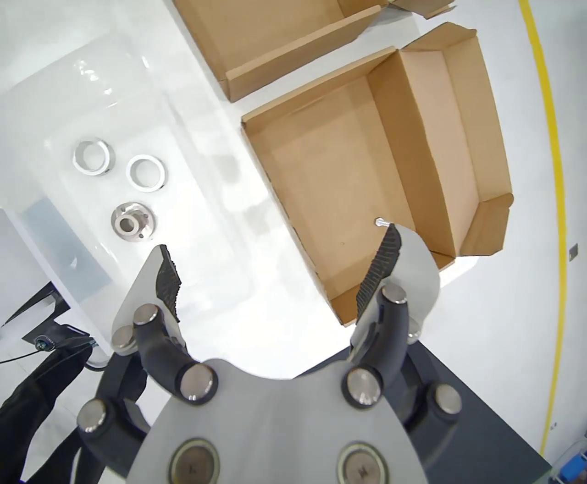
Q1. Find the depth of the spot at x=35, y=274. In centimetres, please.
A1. 32.8 centimetres

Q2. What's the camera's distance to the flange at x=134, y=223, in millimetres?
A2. 302 millimetres

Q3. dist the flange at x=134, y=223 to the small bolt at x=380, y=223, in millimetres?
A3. 372 millimetres

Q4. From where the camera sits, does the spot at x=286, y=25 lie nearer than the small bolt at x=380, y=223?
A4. yep

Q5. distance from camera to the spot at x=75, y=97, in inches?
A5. 10.4 inches

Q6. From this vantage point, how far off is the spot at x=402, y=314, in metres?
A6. 0.075 metres

